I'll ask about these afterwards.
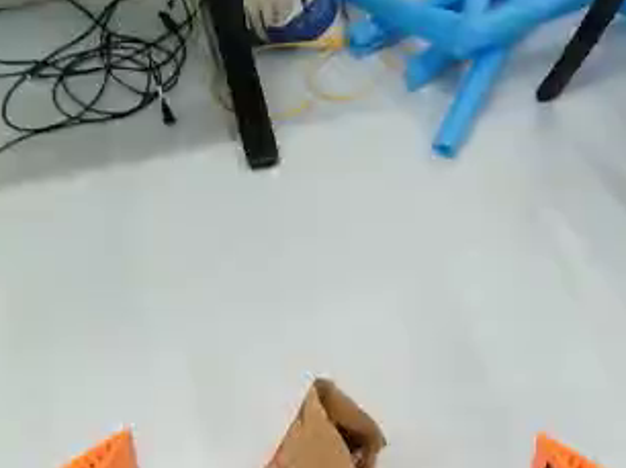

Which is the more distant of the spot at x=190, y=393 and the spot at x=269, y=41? the spot at x=269, y=41
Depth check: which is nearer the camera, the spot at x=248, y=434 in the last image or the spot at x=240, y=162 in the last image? the spot at x=248, y=434 in the last image
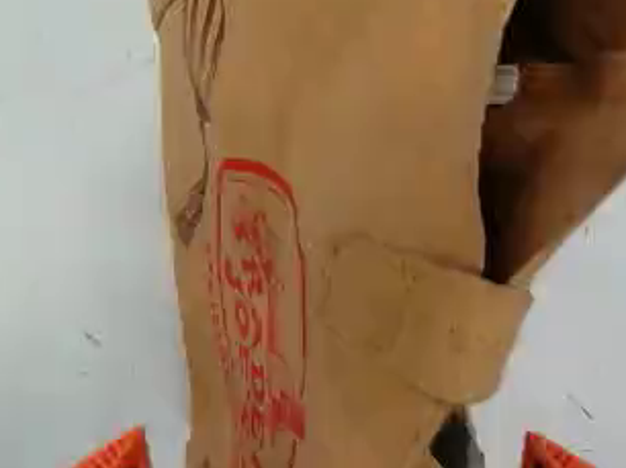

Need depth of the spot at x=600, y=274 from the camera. 36.9 cm
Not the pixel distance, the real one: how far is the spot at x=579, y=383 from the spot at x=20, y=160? 47.7 cm
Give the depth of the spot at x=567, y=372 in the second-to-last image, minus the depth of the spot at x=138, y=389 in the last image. 41.2 cm
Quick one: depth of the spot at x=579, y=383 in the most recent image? 38.1 cm
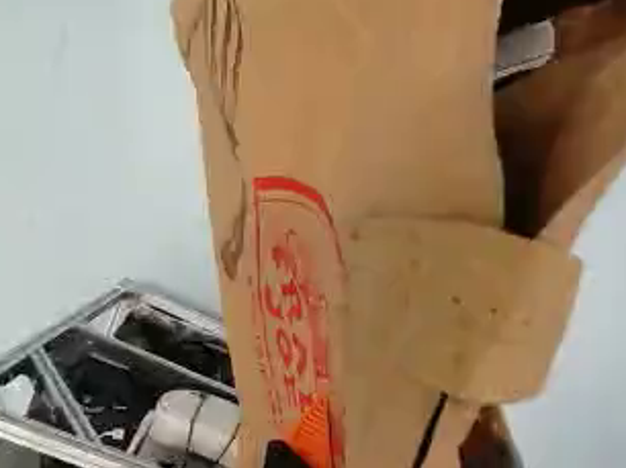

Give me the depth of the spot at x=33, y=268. 102.2 cm
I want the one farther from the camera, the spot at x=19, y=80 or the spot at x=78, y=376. the spot at x=19, y=80
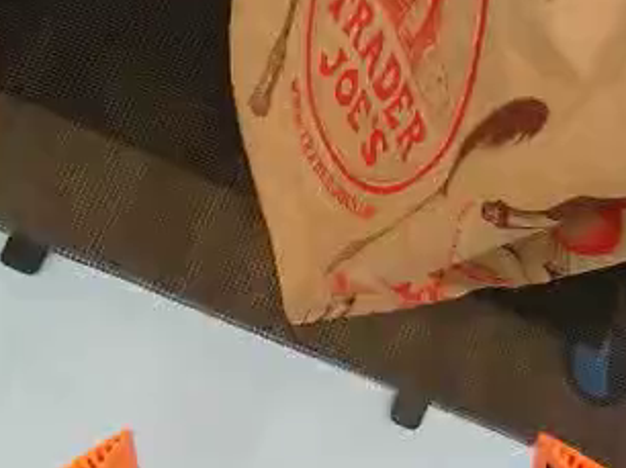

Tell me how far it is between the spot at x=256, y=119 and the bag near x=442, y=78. 20.1 cm
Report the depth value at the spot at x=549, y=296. 49.2 cm
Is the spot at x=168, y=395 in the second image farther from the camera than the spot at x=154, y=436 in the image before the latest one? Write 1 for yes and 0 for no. 0
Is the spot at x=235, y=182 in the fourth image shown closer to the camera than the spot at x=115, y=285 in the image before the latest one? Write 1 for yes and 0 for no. 1
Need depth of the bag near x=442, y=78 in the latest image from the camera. 30.3 cm
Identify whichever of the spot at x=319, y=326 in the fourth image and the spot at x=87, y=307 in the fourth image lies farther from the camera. the spot at x=87, y=307 in the fourth image
